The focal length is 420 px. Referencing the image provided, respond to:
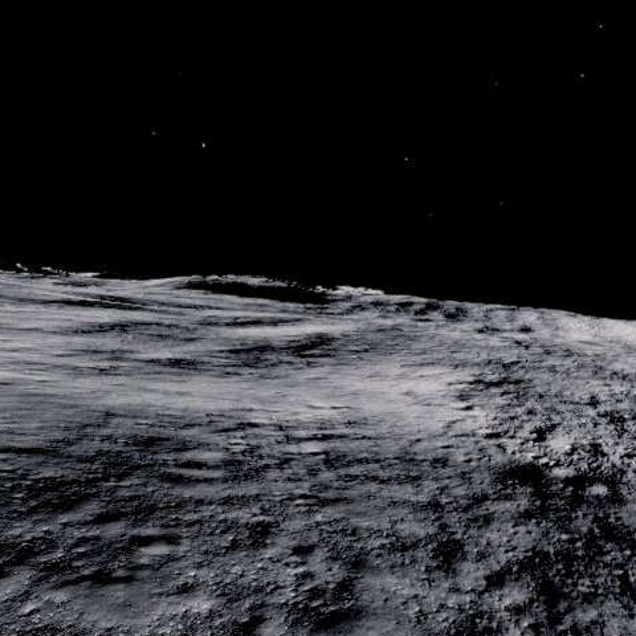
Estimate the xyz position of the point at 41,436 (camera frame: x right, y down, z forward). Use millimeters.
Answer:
(-7829, 3355, 13135)

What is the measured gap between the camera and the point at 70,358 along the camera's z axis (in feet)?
80.8

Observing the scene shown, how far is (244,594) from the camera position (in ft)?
25.9

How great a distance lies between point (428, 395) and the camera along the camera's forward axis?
88.9 ft

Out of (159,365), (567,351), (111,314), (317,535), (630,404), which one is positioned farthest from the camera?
(567,351)

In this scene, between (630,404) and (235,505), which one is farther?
(630,404)

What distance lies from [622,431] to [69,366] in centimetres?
2873

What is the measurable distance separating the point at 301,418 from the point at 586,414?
1818 centimetres

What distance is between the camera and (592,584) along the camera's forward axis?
945 centimetres

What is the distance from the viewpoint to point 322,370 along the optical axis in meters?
33.2

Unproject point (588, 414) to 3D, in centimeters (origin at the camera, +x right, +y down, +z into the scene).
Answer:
(1664, 590, 2520)

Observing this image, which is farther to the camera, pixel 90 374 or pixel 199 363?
pixel 199 363

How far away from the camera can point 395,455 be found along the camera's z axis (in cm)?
1583

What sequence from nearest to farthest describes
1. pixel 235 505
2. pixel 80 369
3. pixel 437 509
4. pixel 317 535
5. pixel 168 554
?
1. pixel 168 554
2. pixel 317 535
3. pixel 235 505
4. pixel 437 509
5. pixel 80 369

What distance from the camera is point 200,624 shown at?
709 cm

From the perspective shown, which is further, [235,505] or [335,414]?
[335,414]

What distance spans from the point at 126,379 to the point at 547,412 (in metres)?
23.3

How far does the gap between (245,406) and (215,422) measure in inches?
120

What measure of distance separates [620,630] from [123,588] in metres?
9.12

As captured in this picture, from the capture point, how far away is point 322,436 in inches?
663

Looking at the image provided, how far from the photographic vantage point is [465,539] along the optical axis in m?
10.7

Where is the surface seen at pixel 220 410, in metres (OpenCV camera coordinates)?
(-4.01, 3.85, 18.64)

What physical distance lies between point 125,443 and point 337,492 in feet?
21.5
